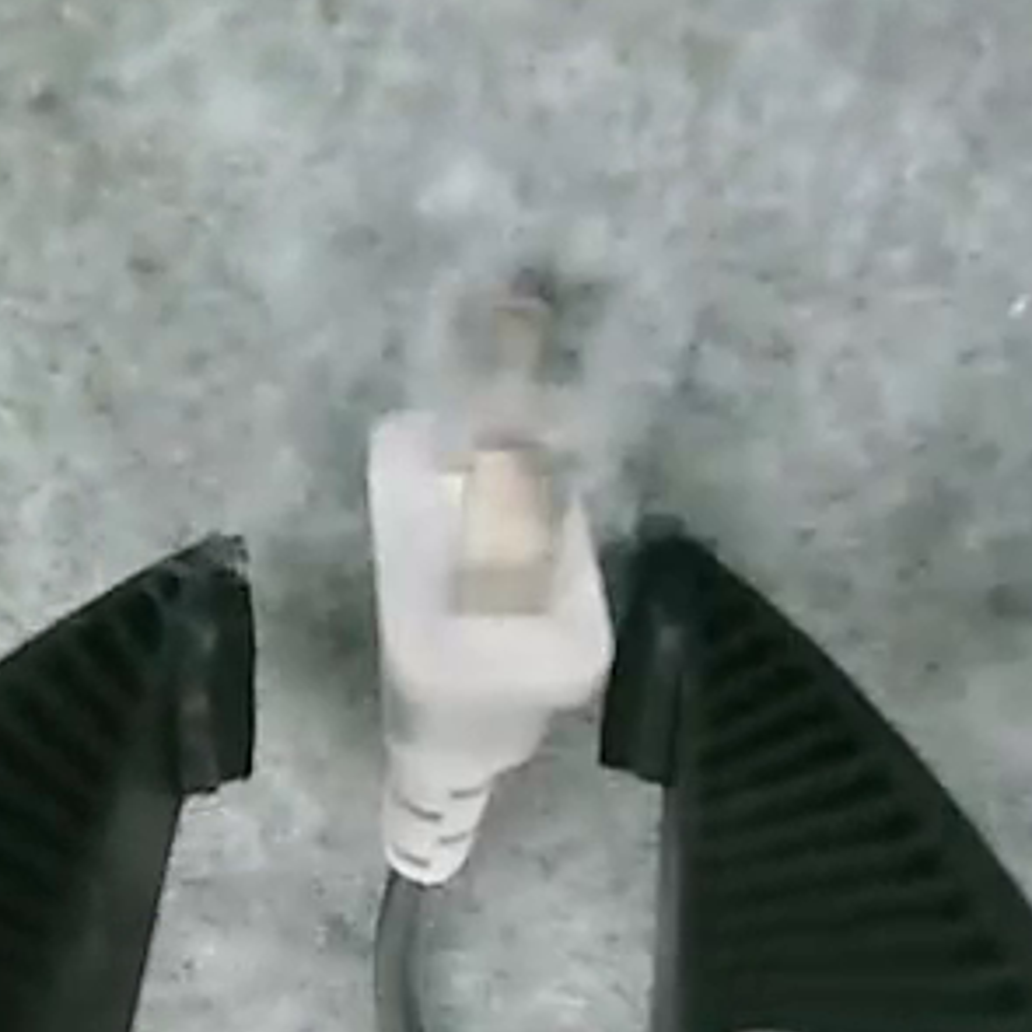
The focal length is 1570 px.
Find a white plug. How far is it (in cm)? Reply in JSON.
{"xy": [495, 627], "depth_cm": 11.3}
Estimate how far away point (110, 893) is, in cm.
9.9
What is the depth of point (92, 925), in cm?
9.5
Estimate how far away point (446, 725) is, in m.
0.115
